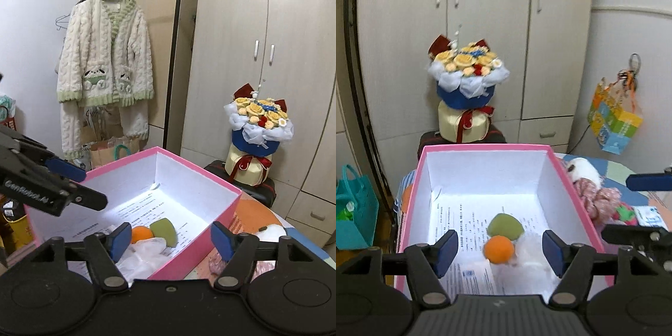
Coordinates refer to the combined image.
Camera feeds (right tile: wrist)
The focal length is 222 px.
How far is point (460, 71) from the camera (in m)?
0.58
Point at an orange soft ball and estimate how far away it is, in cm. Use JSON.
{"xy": [499, 250], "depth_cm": 27.5}
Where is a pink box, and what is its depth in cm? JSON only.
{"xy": [483, 147], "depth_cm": 33.9}
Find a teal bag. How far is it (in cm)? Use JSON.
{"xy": [350, 213], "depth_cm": 76.9}
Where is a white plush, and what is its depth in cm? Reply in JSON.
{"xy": [583, 170], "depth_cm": 38.6}
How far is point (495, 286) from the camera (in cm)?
25.3
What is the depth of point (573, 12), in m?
0.76
